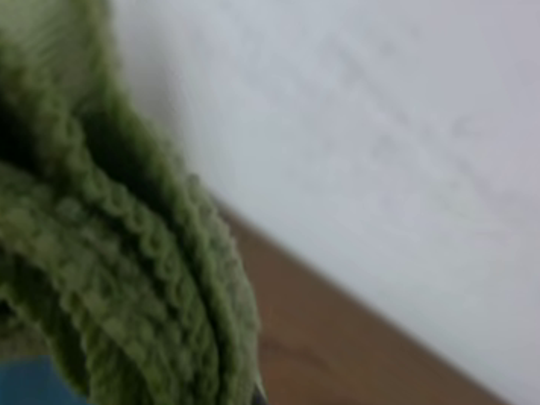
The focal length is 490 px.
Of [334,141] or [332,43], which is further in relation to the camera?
[334,141]

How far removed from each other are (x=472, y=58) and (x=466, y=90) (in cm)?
2.0

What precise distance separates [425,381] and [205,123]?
31.6 centimetres

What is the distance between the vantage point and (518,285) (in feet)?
1.363

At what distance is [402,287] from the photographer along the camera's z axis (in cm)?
44.9

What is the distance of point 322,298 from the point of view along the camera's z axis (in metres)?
0.431

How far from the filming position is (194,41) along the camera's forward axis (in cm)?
30.0

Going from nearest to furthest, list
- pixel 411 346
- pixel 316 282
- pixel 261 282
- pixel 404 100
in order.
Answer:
1. pixel 404 100
2. pixel 261 282
3. pixel 316 282
4. pixel 411 346

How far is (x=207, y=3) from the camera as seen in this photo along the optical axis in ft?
0.919

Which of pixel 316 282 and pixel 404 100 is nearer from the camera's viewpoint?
pixel 404 100

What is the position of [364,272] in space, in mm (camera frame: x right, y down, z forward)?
(79, 60, 444)

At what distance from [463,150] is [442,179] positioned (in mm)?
28

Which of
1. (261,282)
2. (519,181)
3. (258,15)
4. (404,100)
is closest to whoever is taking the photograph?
(258,15)

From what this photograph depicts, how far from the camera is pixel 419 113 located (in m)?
0.312

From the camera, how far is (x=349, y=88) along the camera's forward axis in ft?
1.010

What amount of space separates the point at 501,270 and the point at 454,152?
12.6 centimetres

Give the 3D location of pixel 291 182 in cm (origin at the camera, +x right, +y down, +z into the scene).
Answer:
(1.5, -1.5, 37.9)

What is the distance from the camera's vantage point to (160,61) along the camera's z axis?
0.314m

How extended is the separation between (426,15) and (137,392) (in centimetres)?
25.4

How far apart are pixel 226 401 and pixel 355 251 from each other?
0.364 meters

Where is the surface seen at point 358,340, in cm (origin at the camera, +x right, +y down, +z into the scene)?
(7.3, 11.8, 44.2)

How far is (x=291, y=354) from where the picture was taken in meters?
0.388

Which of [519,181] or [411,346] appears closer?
[519,181]
